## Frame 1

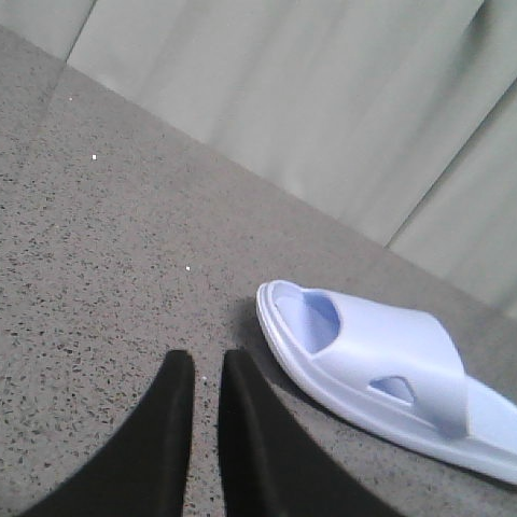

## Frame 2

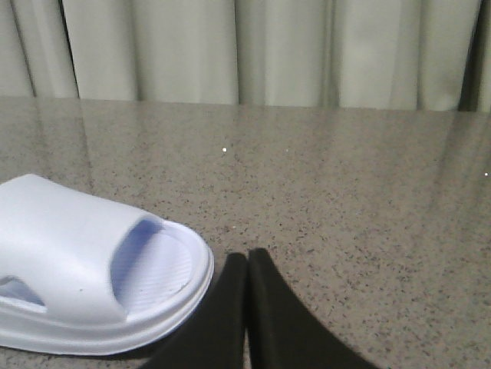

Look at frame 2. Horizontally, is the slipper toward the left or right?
Left.
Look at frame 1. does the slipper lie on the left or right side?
Right.
